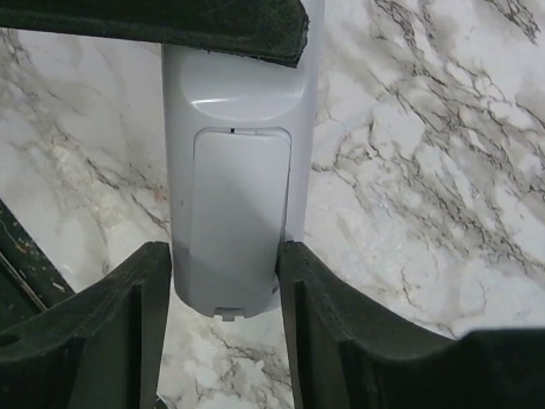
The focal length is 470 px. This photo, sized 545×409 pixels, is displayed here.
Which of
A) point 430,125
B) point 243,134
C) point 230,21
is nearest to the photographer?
point 230,21

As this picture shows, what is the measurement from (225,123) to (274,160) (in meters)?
0.02

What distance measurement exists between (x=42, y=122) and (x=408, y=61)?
0.27 metres

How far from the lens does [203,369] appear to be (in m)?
0.34

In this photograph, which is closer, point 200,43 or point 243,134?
point 200,43

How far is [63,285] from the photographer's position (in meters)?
0.33

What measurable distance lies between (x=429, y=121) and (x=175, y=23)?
0.908 feet

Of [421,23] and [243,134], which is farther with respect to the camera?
[421,23]

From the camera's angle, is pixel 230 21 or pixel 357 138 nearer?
pixel 230 21

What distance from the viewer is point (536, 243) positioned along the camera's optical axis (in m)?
0.36

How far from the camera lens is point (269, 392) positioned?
34.6 cm

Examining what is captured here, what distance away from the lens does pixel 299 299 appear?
0.348 feet

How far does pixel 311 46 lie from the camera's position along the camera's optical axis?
124 mm

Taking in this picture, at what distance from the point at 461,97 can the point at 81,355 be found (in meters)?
0.34

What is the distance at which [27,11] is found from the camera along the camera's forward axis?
0.294 ft

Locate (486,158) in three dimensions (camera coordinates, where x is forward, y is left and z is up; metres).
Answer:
(0.348, -0.156, 0.034)

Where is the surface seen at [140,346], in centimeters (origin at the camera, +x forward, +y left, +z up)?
(10.6, 3.0, -3.3)

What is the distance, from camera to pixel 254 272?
0.15 meters

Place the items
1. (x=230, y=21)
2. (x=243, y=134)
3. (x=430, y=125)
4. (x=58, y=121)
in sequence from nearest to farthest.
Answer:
(x=230, y=21) < (x=243, y=134) < (x=58, y=121) < (x=430, y=125)

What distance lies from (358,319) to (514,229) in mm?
316

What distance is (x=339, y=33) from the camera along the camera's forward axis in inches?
13.07

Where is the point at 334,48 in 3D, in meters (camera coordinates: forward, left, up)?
(0.332, -0.044, 0.112)

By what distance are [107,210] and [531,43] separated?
33.1cm
